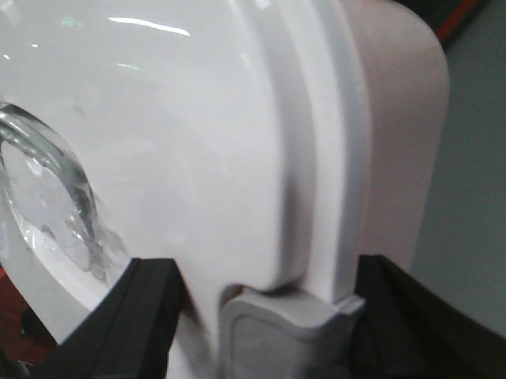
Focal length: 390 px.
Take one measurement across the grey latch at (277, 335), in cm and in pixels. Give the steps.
True span: about 3.2 cm
Edges: (221, 332), (350, 341)
Apparent span = sqrt((350 - 221)^2 + (341 - 332)^2) = 129 px
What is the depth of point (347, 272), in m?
0.089
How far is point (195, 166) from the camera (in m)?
0.094
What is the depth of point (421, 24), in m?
0.118
